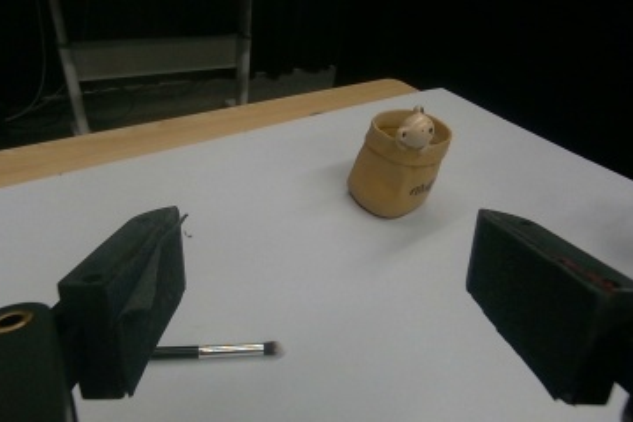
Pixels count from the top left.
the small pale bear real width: 3cm
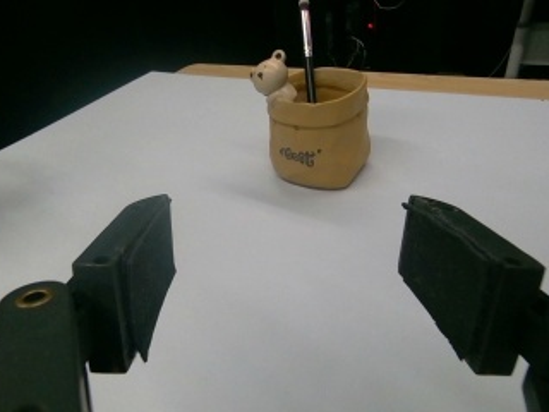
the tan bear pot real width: 7cm
